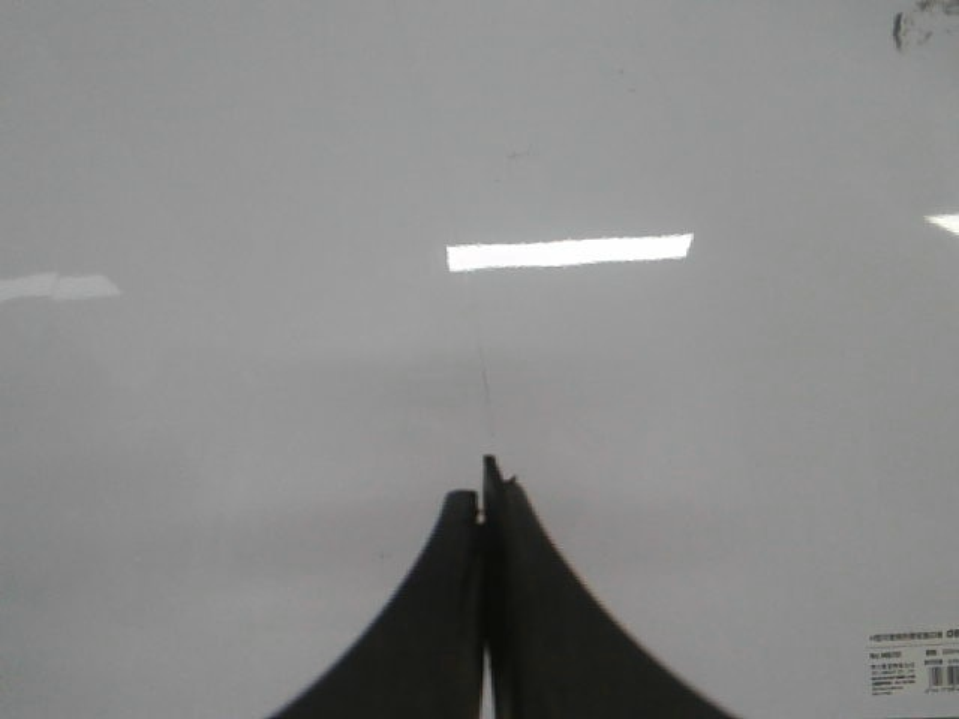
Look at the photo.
**In the wrist-mounted camera's picture, how far above or below the tool's aim does the printed label at (913, 659) appear?
A) 15 cm down
B) 15 cm up**
A

**Is the printed label at (913, 659) left or right of the robot hand?
A) left
B) right**
B

**Looking down the gripper's axis, how far ahead of the tips is the printed label at (913, 659)?
A) 6 cm
B) 13 cm**
B

